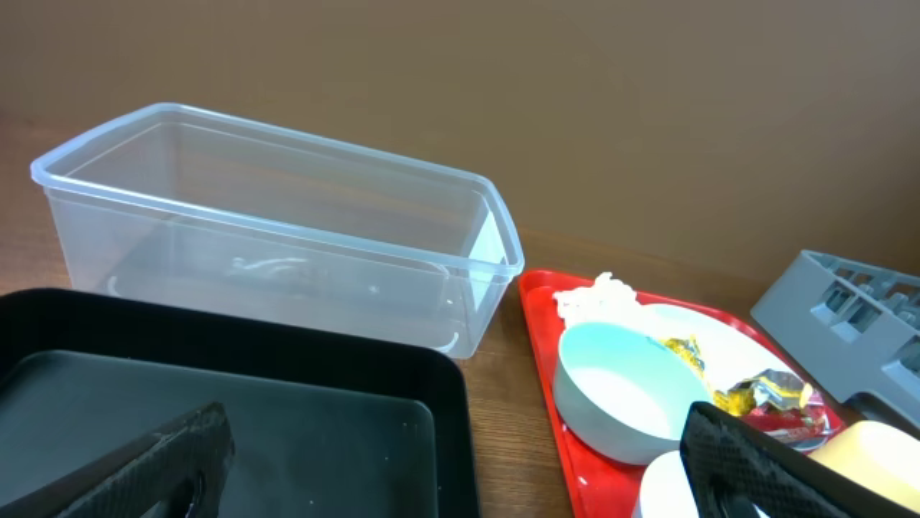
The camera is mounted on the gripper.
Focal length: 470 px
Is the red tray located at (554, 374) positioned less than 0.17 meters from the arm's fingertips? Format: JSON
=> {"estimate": false}
